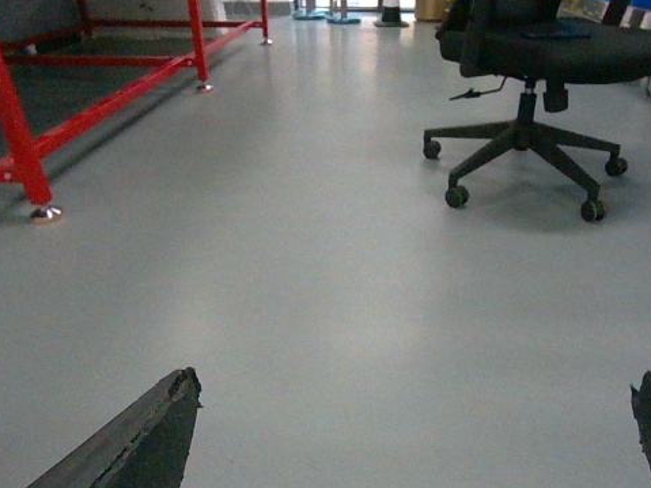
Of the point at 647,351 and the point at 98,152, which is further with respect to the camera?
the point at 98,152

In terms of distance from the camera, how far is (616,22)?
1.566 metres

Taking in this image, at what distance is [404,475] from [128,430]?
74.8 cm

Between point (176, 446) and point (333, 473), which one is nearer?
point (176, 446)

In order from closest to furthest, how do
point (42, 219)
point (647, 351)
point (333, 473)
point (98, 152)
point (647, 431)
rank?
point (647, 431) → point (333, 473) → point (647, 351) → point (42, 219) → point (98, 152)

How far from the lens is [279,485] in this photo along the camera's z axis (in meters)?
0.747

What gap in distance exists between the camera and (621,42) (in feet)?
4.365

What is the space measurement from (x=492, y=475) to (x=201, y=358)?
53.2 centimetres

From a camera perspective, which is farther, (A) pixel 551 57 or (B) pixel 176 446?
(A) pixel 551 57

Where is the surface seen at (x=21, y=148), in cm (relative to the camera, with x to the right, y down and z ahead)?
(-74.5, -23.3, 139.1)

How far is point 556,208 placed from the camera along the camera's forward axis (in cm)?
148.6

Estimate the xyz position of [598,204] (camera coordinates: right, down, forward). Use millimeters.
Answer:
(725, -105, 1396)

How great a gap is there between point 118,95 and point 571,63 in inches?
60.50

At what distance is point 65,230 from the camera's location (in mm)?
1440

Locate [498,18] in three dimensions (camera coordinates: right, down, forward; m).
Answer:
(0.506, -0.663, 1.577)

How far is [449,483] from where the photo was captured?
736 millimetres

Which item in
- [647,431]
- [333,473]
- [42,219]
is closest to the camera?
[647,431]

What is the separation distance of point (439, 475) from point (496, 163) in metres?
1.269

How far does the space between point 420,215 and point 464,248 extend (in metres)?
0.196

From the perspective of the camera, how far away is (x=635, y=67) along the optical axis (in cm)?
127.3

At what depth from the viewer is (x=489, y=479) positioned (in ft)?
2.423

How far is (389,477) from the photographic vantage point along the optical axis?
0.750m

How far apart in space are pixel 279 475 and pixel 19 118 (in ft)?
3.637
